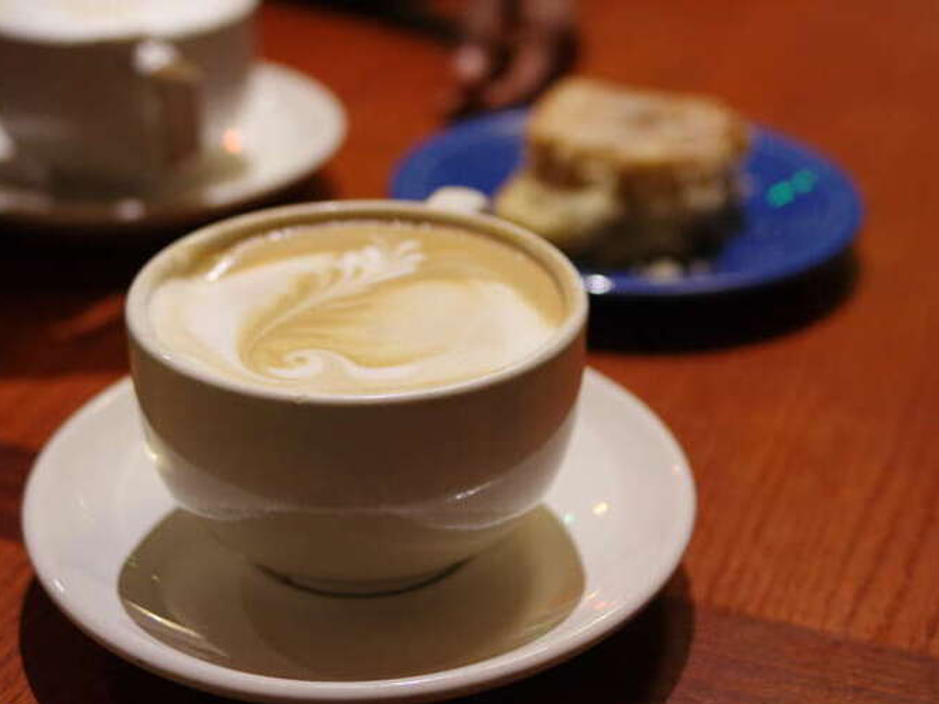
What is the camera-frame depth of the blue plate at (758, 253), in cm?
52.0
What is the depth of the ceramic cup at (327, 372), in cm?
35.6
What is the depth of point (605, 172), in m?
0.494
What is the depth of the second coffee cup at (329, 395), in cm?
35.6
